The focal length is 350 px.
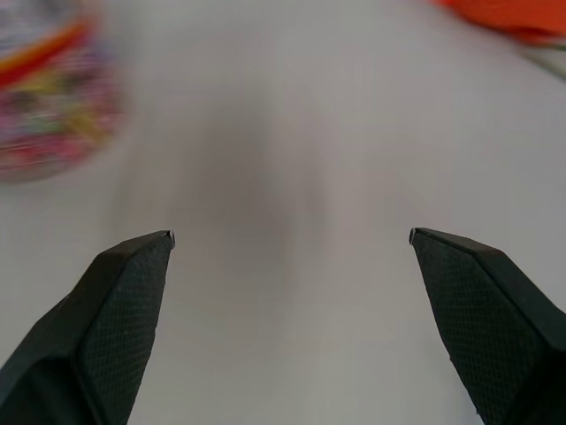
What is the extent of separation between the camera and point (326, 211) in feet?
0.732

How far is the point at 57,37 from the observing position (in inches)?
7.11

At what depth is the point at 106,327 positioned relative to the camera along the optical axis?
0.204ft

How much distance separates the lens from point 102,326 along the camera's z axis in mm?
61

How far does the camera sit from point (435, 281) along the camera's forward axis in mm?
89

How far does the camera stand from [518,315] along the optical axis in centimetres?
6.1

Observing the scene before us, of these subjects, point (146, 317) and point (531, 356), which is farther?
point (146, 317)

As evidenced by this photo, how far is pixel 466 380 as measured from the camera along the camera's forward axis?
2.92 inches

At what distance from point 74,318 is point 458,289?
0.078 meters

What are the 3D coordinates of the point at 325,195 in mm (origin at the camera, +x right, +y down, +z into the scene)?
(33, -10, 232)

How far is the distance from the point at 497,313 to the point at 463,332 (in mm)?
12

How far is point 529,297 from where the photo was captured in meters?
0.063

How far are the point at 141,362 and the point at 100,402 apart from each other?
1.6 centimetres

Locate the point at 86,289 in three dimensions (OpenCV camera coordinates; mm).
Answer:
(-36, 15, 65)

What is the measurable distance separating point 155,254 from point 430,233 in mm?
73

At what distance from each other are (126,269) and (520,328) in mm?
75

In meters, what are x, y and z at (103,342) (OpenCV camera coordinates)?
(-0.031, 0.023, 0.061)

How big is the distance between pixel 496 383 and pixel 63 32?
9.10 inches

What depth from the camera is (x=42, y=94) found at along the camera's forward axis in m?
0.194
